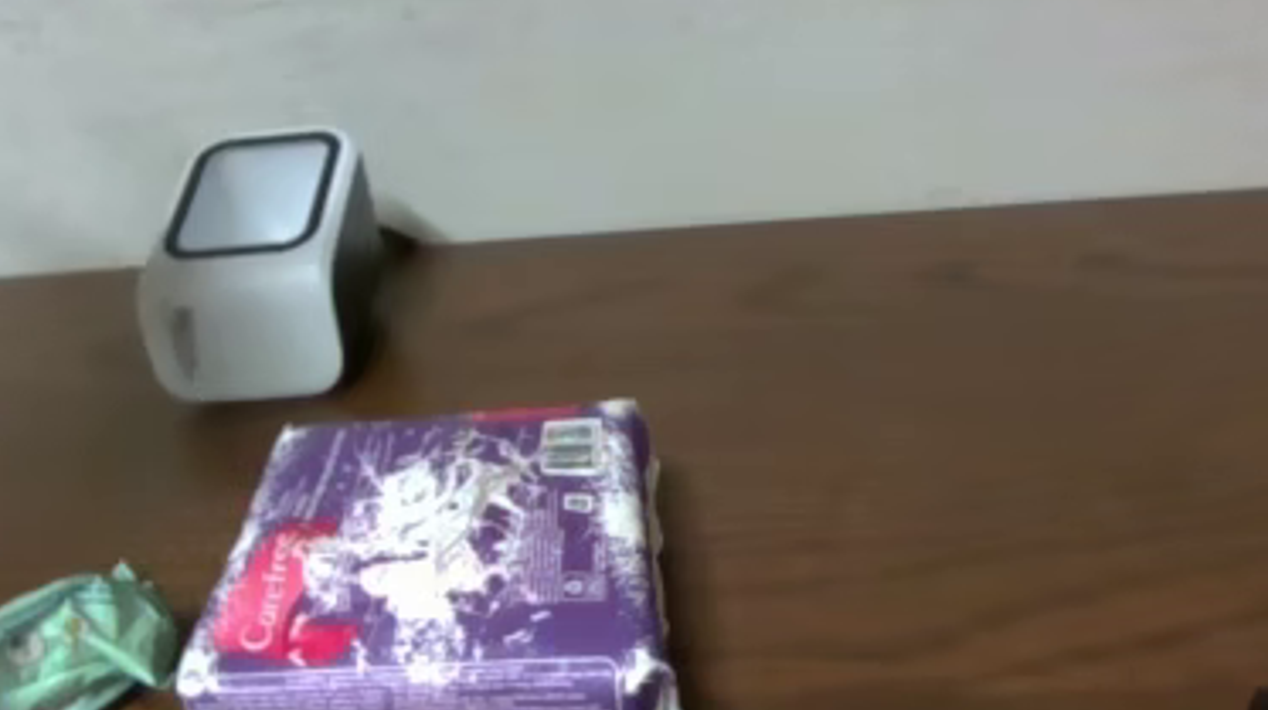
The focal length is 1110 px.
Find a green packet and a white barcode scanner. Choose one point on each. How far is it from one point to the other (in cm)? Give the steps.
Green packet: at (18, 681), depth ≈ 32.9 cm
White barcode scanner: at (266, 263), depth ≈ 46.8 cm
Offset in the image plane ≈ 14.6 cm
Depth offset = 46.8 − 32.9 = 13.9 cm
Distance = √(offset in the image plane² + depth offset²) = √(14.6² + 13.9²) = 20.2 cm
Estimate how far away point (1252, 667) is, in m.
0.312
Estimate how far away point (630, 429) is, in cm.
34.5
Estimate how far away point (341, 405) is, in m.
0.489
